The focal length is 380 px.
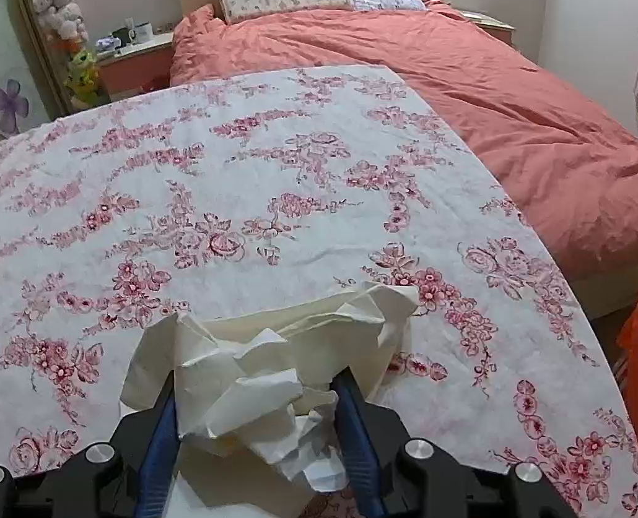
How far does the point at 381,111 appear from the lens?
27.7cm

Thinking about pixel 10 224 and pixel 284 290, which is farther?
pixel 10 224

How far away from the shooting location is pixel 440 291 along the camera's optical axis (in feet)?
0.528

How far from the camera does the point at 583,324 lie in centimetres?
15.0

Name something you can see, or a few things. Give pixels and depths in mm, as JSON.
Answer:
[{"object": "counter", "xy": [199, 205], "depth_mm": 200}]

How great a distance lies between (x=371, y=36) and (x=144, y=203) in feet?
4.855

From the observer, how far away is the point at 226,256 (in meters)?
0.173

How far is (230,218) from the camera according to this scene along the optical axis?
0.629 ft

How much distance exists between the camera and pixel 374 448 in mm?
76

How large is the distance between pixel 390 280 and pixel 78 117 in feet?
1.099

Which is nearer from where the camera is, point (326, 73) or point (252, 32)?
point (326, 73)

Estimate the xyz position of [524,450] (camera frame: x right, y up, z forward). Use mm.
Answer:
(79, -67, 114)

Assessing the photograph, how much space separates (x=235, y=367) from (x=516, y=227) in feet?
0.554

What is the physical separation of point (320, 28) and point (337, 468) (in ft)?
5.677

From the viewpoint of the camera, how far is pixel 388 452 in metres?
0.075

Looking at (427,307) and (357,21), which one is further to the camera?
(357,21)

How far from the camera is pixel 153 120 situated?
0.918 ft

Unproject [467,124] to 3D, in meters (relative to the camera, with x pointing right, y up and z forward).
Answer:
(0.358, 0.316, 0.822)
